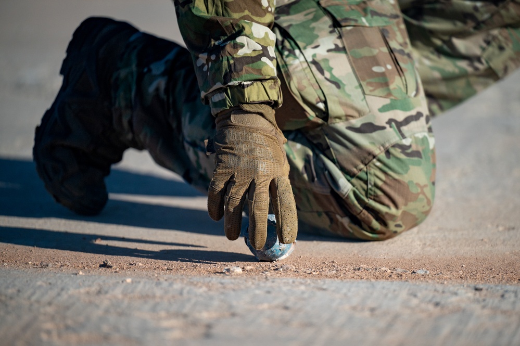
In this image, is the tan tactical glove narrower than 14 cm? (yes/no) Yes.
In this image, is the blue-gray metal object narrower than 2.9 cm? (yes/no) No.
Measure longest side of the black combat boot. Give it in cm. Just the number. 32.8
